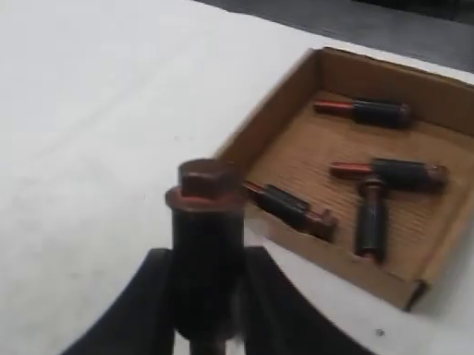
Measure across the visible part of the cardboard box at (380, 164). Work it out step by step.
Actual size ≈ 15.4 cm
Edge pixels: (262, 102), (471, 213)
Apparent size = √((471 - 262)² + (213 - 102)²) = 237 px
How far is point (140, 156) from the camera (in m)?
0.382
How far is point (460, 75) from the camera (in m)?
0.384
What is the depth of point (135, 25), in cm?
52.1
